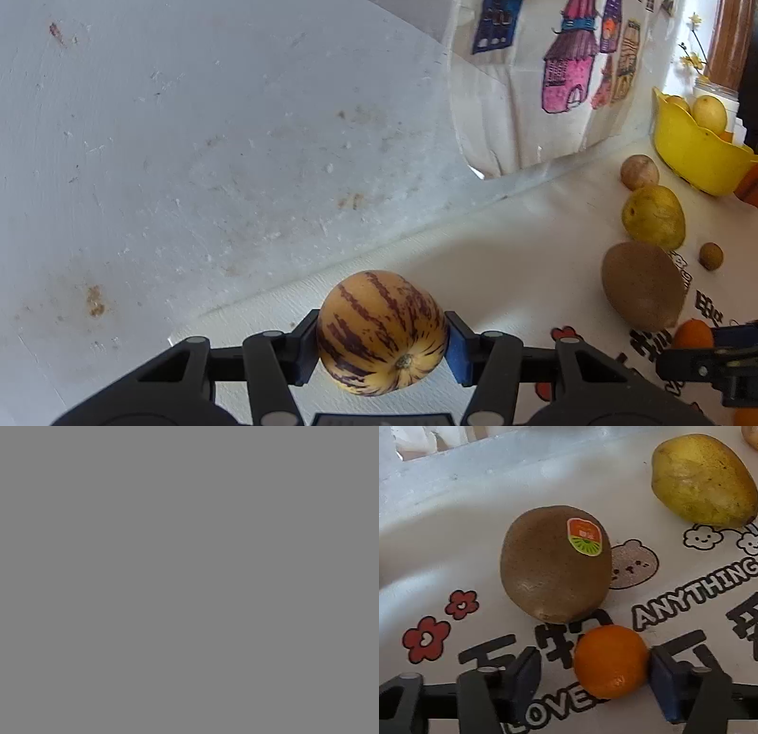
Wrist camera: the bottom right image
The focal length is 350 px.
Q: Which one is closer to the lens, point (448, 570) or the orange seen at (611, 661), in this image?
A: The orange seen at (611, 661)
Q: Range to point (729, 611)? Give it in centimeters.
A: 17.8 cm
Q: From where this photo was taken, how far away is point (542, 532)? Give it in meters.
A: 0.165 m
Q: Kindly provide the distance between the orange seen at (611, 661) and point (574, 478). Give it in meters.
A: 0.160 m
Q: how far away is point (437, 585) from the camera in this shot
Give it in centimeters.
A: 21.9 cm
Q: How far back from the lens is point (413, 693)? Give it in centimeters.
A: 8.0 cm
